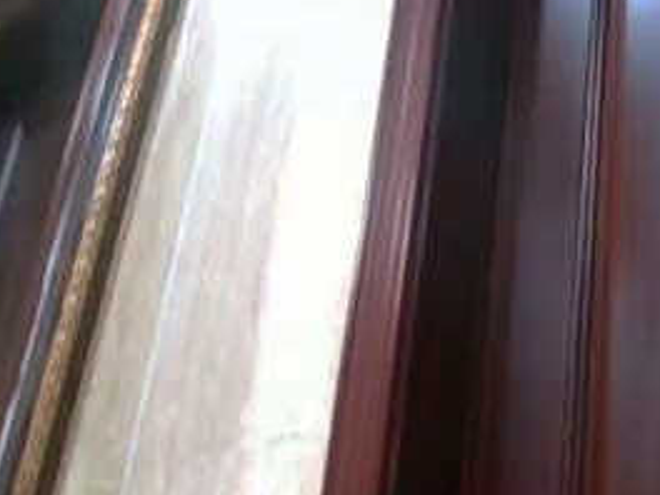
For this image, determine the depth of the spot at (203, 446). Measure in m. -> 0.976 m
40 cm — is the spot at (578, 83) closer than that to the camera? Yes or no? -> No
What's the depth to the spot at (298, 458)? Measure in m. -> 0.847 m
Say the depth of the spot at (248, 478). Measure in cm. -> 89.2 cm
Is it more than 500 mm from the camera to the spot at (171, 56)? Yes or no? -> Yes
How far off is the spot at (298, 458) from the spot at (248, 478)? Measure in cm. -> 7.4 cm
